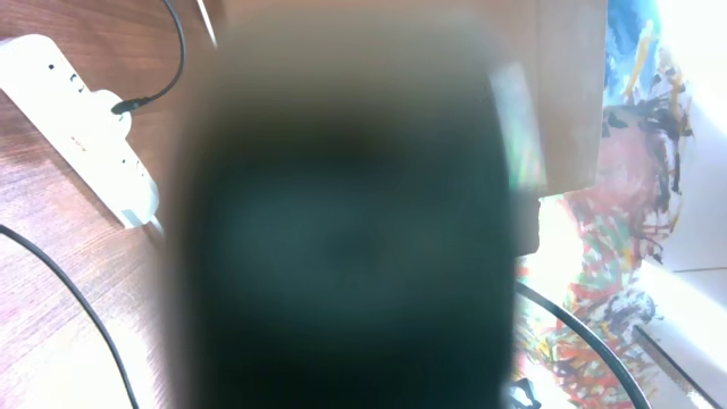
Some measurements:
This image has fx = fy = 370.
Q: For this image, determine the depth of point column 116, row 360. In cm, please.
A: Maybe 38.3 centimetres.
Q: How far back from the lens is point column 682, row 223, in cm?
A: 235.5 centimetres from the camera.
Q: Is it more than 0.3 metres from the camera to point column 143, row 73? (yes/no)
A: Yes
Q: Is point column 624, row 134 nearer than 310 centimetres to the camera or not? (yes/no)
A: Yes
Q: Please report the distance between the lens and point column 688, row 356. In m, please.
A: Point column 688, row 356 sits about 2.391 metres away.
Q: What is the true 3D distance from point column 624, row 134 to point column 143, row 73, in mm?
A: About 2585 millimetres apart.
